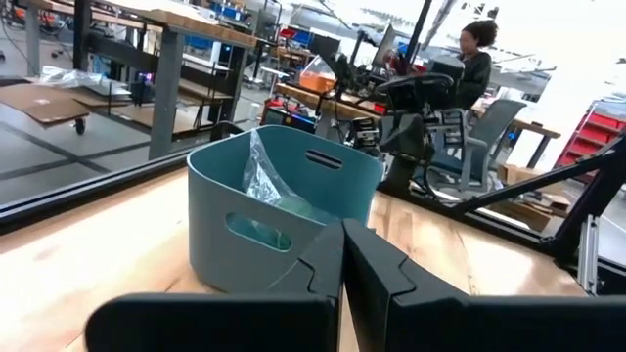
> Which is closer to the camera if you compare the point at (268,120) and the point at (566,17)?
Of the point at (268,120) and the point at (566,17), nearest the camera position is the point at (268,120).
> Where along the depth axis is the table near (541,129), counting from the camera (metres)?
Measured from the camera, the table near (541,129) is 3.76 m away.
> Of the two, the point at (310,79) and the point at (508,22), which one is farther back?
Out of the point at (310,79) and the point at (508,22), the one further from the camera is the point at (508,22).
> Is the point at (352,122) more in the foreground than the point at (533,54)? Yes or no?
yes
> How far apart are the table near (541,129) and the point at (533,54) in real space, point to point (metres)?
Straight-line distance, the table near (541,129) to the point at (533,54): 1.33 m.
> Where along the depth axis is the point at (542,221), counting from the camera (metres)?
Relative to the camera, the point at (542,221) sits at a depth of 3.48 m.
